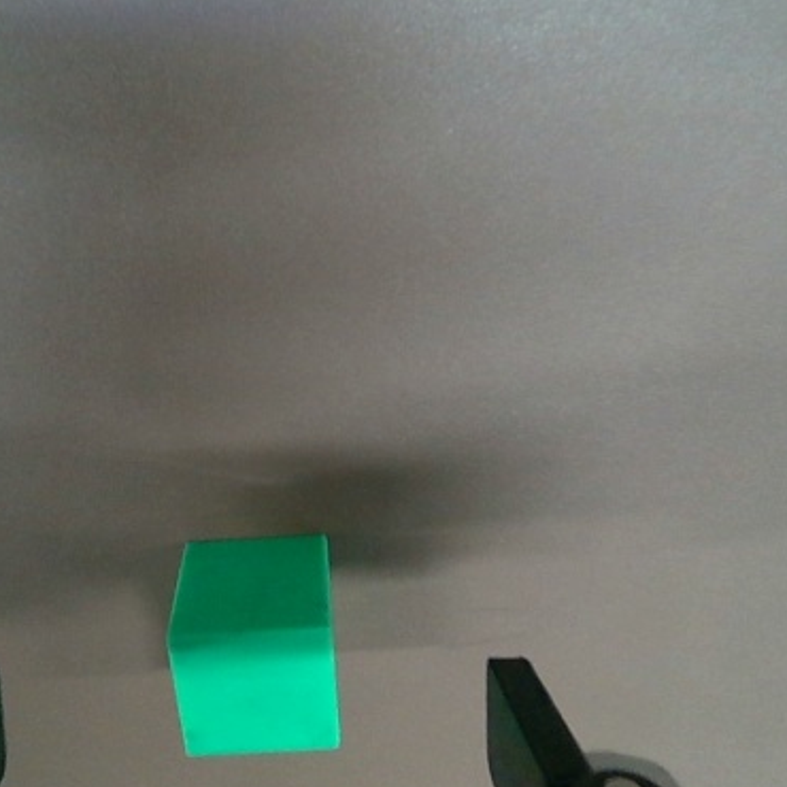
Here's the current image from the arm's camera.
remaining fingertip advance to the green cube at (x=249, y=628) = 0.7 inches
